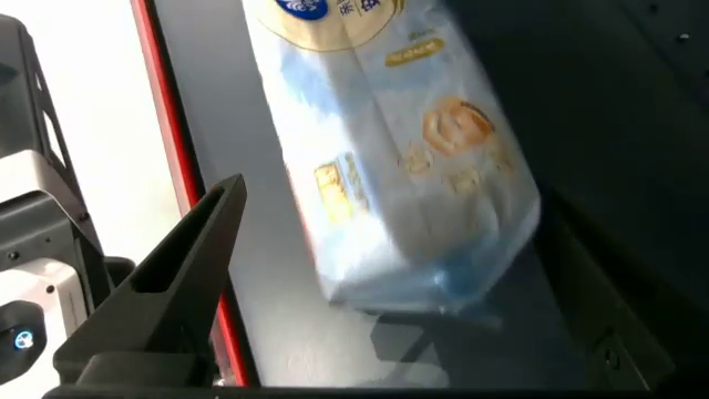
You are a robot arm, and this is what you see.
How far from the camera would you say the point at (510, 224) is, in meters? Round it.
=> Roughly 0.10 meters
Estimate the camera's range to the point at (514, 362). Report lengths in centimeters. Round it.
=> Roughly 18 centimeters
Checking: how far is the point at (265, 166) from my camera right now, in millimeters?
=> Roughly 229 millimeters
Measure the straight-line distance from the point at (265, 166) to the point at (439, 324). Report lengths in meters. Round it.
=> Roughly 0.14 meters
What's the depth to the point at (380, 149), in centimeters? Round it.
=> Roughly 11 centimeters
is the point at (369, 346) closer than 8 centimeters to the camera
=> Nope
